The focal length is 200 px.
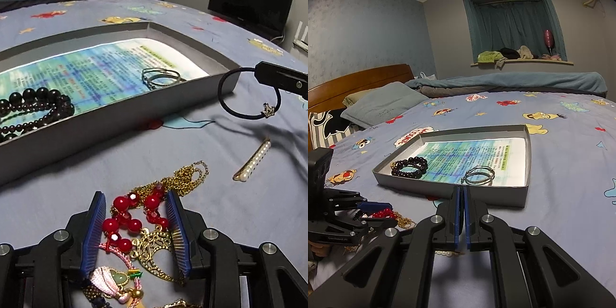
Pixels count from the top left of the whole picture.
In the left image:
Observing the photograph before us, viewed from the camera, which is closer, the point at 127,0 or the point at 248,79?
the point at 248,79

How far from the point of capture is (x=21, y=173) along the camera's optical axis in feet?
0.37

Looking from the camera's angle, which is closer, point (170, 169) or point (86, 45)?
point (170, 169)

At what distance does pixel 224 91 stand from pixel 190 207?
15.5cm

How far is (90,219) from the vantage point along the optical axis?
0.289 ft

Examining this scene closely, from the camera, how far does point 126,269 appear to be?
9.1 centimetres

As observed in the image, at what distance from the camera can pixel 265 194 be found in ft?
0.43

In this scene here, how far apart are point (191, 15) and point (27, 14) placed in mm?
636

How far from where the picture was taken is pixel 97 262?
0.09 meters

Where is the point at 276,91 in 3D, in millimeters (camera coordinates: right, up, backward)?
(114, 56, -155)

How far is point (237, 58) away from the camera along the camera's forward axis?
345mm

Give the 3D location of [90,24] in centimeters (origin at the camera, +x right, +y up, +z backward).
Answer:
(-14.6, 31.0, -39.3)

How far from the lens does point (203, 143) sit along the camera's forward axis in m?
0.16

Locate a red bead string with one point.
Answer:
[127, 219]

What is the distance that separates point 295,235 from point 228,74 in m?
0.16

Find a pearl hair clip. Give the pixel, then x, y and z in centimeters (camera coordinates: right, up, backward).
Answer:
(255, 160), at (8.2, -0.6, -15.0)

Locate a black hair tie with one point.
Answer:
[222,95]

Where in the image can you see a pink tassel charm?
(111, 283)

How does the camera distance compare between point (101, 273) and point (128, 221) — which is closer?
point (101, 273)

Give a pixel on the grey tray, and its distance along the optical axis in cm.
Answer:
(84, 134), 13.0 cm

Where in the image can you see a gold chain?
(186,177)

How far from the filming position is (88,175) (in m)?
0.13

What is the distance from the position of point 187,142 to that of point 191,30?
442 mm
